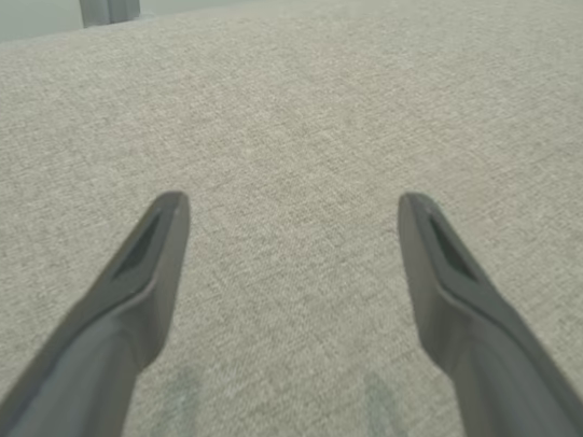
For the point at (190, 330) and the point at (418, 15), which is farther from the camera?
The point at (418, 15), it's more distant.
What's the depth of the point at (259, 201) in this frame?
I'd estimate 18.0 cm.
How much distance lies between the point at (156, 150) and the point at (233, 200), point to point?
Around 4.2 cm.
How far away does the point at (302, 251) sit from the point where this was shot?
It's about 16.5 cm away.
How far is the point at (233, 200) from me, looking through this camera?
About 17.9 cm.
